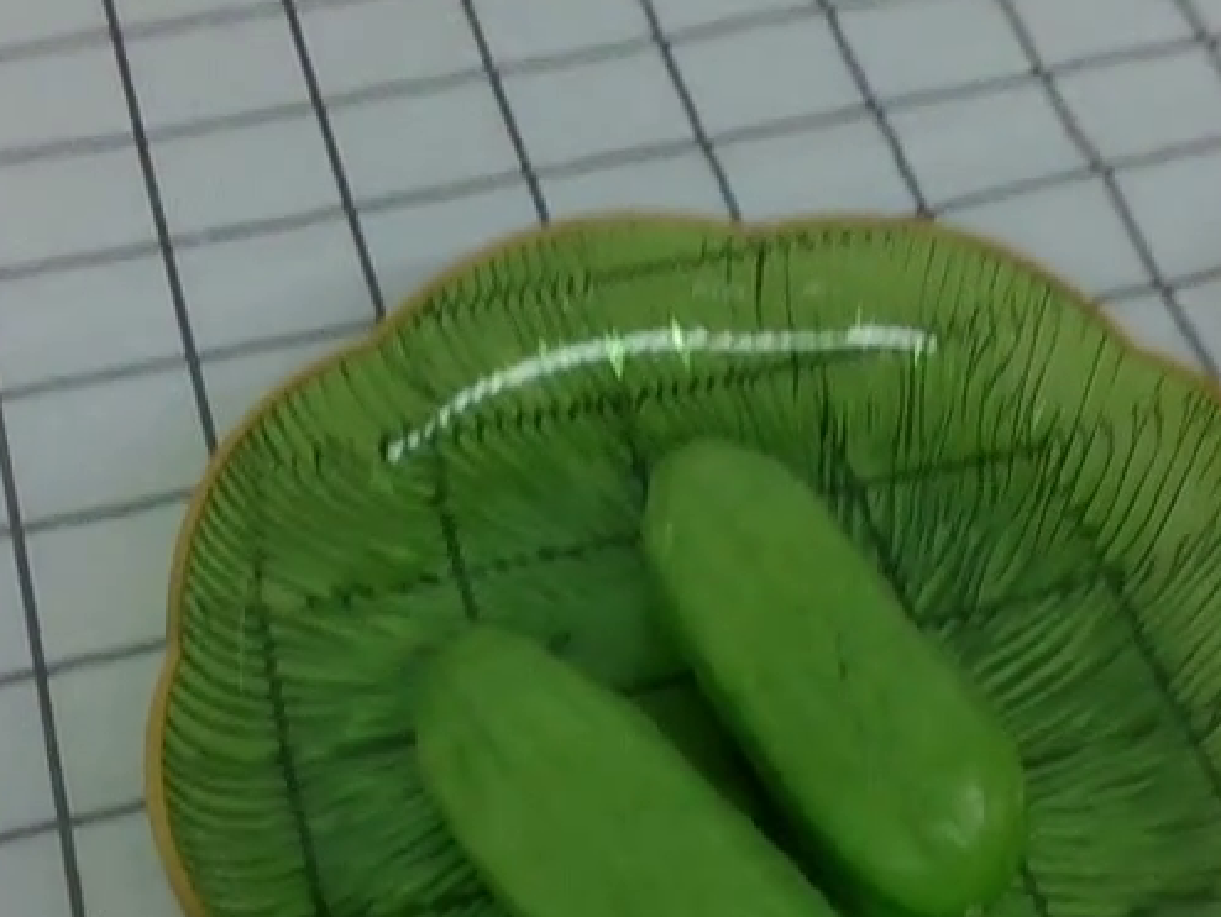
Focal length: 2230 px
Would the part of the green plate at pixel (1093, 520) survive a crop that discards the left half of the image?
Answer: Yes.
Which vertical rule-of-thirds line is the green plate at pixel (1093, 520) nearer to: left or right?
Answer: Right.
If this photo were flipped left to right, which half would the cucumber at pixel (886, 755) appear in, left or right?
Answer: Left.
